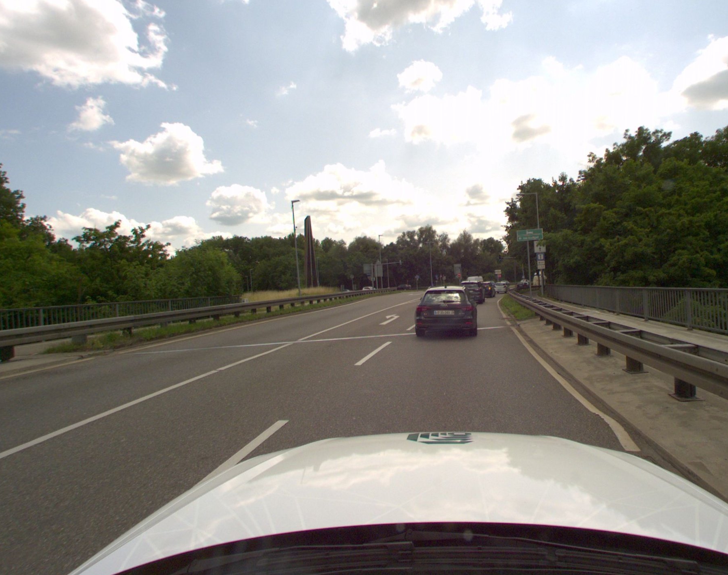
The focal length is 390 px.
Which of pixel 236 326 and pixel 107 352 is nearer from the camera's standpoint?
pixel 107 352

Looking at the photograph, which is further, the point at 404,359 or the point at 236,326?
the point at 236,326

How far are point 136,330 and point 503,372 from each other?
1056cm

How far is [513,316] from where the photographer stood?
15.5 m

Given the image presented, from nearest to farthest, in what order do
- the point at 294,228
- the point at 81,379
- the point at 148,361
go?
the point at 81,379
the point at 148,361
the point at 294,228

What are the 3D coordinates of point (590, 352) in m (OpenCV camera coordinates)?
(4.35, 1.23, 6.91)

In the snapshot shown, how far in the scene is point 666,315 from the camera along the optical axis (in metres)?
9.03

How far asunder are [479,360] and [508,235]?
37.3 meters

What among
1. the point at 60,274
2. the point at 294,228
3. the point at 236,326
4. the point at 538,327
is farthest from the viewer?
the point at 294,228

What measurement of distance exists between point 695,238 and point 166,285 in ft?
86.4

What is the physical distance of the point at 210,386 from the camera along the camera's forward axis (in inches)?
259

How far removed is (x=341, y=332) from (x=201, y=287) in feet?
34.8

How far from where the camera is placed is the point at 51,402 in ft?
20.4

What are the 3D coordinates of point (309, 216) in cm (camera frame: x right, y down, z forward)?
(-757, -1053, 6165)

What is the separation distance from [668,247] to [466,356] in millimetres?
17091

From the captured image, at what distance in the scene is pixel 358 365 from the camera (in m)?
7.62

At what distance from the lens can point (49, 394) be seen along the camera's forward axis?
667 centimetres

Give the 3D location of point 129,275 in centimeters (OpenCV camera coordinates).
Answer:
(-1101, -59, 2144)

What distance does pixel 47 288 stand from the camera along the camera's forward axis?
839 inches

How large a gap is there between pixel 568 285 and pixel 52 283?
82.5ft

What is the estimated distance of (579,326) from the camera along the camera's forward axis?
706 centimetres

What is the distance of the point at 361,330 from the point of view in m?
13.3

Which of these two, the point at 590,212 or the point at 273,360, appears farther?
the point at 590,212
